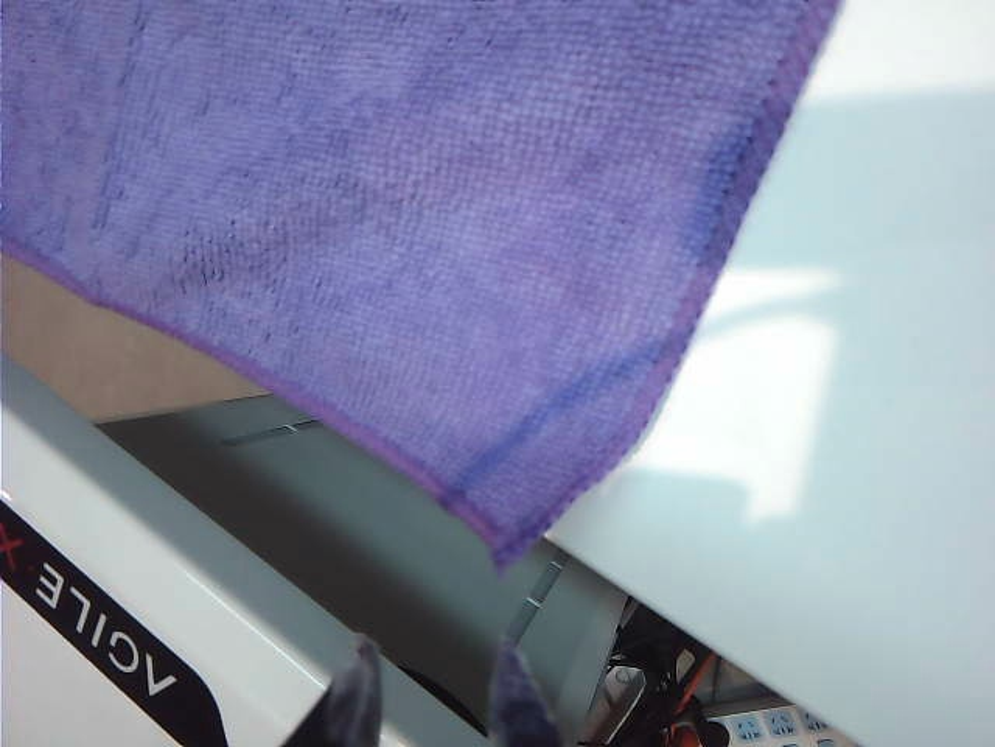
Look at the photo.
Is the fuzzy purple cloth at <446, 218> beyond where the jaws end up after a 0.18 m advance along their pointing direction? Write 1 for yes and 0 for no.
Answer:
0
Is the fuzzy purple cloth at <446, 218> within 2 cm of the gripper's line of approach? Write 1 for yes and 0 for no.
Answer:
0
